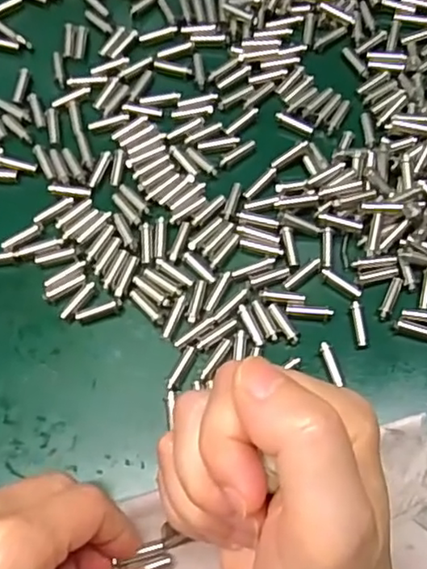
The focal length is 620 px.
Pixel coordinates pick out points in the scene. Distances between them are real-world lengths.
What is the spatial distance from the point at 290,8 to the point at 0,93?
16.0 cm

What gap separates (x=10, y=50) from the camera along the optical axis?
0.353m

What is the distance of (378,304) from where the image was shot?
0.275 m

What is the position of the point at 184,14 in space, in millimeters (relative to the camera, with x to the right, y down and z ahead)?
(-15, -146, 349)

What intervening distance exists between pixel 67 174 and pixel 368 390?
0.587ft

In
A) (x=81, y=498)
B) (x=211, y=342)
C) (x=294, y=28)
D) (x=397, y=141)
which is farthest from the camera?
(x=294, y=28)

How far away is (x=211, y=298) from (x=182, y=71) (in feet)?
0.428

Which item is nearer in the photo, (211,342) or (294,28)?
(211,342)

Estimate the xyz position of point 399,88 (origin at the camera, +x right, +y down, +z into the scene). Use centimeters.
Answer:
(9.6, -10.0, 31.6)

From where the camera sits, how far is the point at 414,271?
0.277 m

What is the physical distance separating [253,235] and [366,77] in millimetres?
109

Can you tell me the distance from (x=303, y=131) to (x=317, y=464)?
0.691 feet

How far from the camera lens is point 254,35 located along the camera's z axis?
33.9 centimetres

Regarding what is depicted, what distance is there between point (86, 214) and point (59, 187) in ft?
0.067

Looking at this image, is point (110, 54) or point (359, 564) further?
point (110, 54)

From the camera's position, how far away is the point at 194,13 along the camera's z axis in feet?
1.145

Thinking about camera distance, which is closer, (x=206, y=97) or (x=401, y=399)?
(x=401, y=399)

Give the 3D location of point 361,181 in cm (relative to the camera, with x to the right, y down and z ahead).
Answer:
(7.0, -4.9, 29.0)

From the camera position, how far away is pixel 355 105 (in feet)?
1.041

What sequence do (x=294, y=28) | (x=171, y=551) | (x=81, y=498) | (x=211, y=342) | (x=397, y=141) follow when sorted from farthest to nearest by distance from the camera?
1. (x=294, y=28)
2. (x=397, y=141)
3. (x=211, y=342)
4. (x=171, y=551)
5. (x=81, y=498)

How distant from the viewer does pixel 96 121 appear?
0.327m

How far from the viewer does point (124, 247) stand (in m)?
0.296

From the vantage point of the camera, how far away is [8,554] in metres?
0.176
